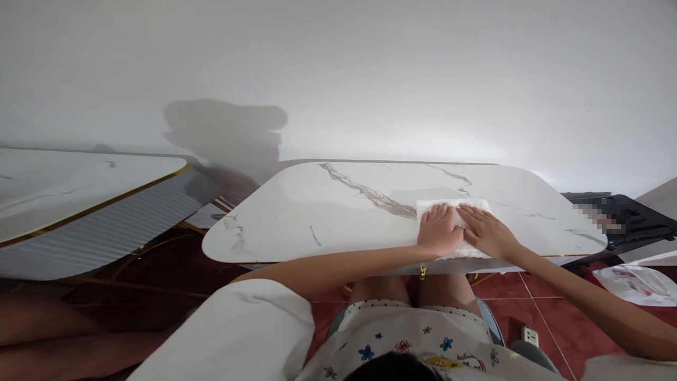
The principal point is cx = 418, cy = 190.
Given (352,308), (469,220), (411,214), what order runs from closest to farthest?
(469,220), (411,214), (352,308)

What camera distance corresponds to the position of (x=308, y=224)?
0.348 meters

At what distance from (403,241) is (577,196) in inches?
43.48

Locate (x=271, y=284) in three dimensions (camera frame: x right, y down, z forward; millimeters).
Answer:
(-158, 134, 182)

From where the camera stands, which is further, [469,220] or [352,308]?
[352,308]

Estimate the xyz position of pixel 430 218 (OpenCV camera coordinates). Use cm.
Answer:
(2.5, 7.5, 34.6)

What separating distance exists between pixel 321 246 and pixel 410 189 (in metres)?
0.264

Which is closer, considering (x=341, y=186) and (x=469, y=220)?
(x=469, y=220)

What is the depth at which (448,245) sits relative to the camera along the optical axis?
0.896 feet

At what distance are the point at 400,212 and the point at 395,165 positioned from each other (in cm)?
26.1

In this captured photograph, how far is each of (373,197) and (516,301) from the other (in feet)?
3.984

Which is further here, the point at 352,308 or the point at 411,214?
the point at 352,308

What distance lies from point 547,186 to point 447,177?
333 millimetres

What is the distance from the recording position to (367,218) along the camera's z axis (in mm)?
370

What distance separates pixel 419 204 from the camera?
15.04 inches

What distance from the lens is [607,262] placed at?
1.428 metres

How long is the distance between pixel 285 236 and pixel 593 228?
0.695m

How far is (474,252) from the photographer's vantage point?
306 mm

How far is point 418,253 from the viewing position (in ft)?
0.817

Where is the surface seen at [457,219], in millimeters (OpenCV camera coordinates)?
(82, 82, 356)

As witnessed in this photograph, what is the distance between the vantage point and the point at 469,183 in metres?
0.524

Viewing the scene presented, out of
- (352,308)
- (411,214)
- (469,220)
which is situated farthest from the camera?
(352,308)

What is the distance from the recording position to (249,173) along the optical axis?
71.4 cm
